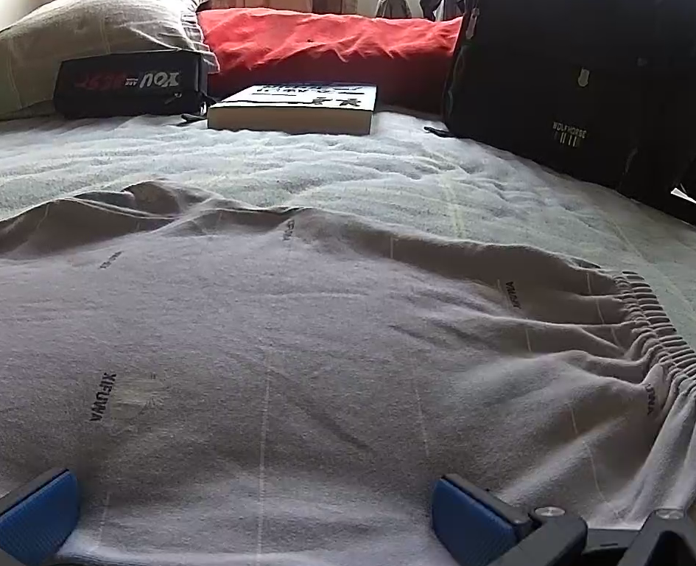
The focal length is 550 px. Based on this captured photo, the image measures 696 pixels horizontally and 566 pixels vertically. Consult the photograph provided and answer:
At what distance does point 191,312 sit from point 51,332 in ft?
0.176

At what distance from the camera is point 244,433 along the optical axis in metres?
0.154

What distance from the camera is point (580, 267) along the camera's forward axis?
0.825 feet

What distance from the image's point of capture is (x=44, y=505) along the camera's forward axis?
9.8cm

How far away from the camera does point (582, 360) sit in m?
0.202

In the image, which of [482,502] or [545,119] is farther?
[545,119]

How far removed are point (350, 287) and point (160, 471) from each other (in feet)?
0.379

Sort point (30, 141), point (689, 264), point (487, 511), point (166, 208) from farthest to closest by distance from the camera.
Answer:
point (30, 141) > point (689, 264) > point (166, 208) > point (487, 511)

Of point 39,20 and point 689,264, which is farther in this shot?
point 39,20

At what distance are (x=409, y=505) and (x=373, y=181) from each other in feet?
0.950

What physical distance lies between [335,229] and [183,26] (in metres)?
0.658

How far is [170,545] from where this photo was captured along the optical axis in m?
0.119

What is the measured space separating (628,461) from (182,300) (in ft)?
0.573

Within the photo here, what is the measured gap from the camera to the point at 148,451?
0.143 meters

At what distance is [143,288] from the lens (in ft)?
0.696

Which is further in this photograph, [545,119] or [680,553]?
[545,119]

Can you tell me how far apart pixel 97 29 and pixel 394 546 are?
32.09 inches

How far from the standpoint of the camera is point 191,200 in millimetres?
292

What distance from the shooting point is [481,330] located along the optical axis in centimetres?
21.3

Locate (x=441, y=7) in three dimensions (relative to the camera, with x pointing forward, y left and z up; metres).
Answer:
(1.718, -0.350, 0.949)

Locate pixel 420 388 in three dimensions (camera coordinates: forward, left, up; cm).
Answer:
(18.3, -2.5, -3.5)

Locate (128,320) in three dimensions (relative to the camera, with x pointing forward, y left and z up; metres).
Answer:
(0.191, 0.081, -0.013)

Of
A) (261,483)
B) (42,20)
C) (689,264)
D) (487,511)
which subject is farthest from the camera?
(42,20)
